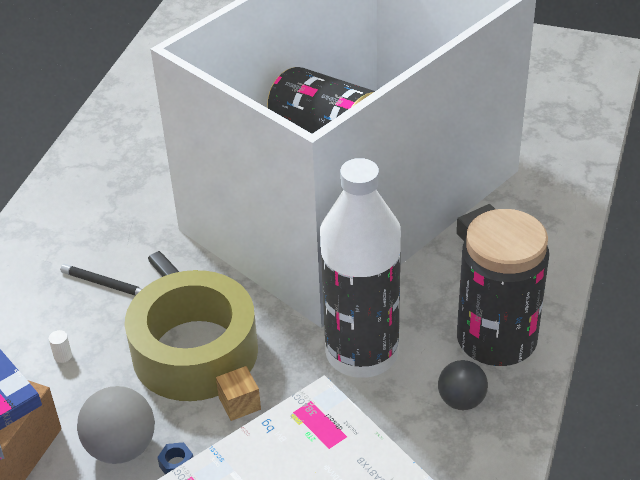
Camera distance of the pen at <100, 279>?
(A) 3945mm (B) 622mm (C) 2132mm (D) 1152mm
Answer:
D
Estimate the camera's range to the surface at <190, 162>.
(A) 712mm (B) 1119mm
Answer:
B
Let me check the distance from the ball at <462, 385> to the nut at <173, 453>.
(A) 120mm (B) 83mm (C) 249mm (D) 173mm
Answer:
C
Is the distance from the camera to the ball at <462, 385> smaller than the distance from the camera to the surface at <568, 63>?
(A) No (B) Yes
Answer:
B
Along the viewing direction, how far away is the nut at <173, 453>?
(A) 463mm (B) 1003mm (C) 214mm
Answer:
B
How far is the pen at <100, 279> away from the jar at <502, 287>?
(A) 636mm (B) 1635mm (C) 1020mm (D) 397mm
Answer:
D
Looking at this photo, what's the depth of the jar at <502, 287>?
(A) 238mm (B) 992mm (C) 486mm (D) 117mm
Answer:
B
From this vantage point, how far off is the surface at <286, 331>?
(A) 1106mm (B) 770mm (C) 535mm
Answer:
A
